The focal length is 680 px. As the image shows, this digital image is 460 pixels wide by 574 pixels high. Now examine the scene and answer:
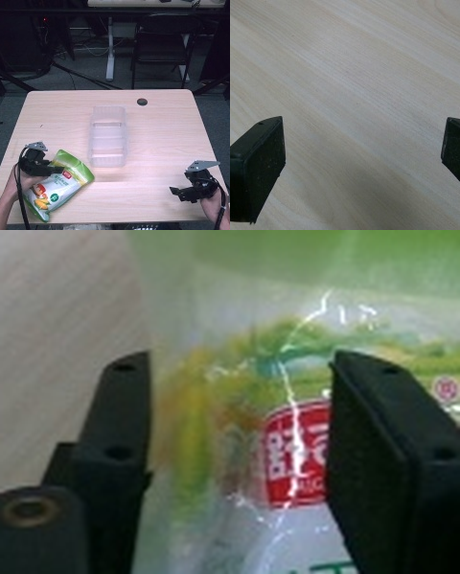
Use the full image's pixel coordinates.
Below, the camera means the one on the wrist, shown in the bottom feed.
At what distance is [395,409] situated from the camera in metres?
0.088

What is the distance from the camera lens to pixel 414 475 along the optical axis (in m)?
0.077

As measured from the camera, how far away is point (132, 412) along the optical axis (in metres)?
0.089

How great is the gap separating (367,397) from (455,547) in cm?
2.3

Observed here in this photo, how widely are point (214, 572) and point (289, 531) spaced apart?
1.4cm

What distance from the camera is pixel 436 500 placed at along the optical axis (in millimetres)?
77

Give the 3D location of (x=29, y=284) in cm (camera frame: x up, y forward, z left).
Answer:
(2.6, 15.2, 4.5)

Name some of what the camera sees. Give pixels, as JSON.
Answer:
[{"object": "bag", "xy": [323, 316]}]

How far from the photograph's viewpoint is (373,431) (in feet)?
0.285

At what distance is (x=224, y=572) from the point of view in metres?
0.108

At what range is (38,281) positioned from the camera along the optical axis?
15.2 centimetres

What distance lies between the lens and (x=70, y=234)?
6.26 inches

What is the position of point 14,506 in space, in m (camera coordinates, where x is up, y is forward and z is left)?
(-0.011, 0.073, 0.023)
